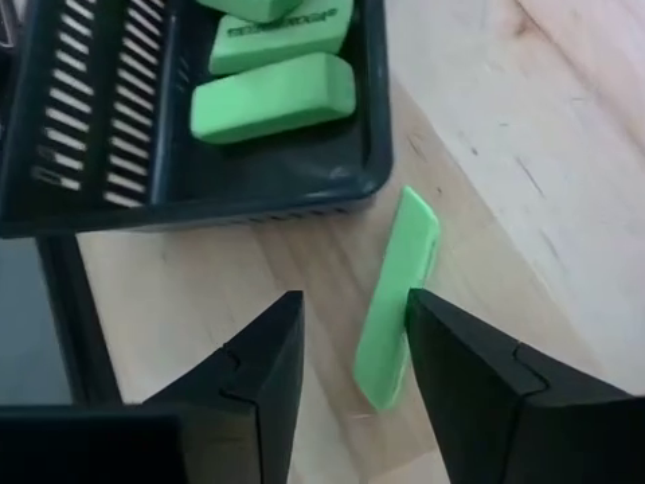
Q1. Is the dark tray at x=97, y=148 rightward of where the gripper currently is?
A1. no

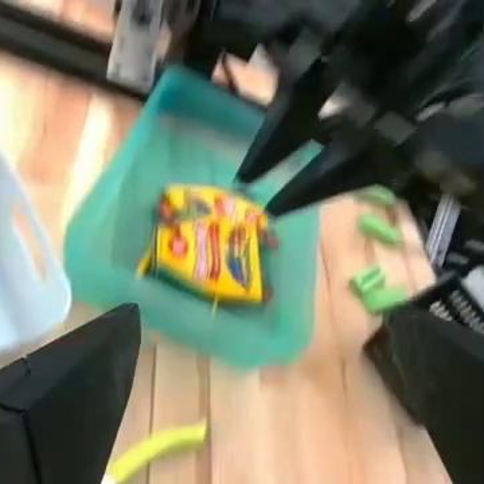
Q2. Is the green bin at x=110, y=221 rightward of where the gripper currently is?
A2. no

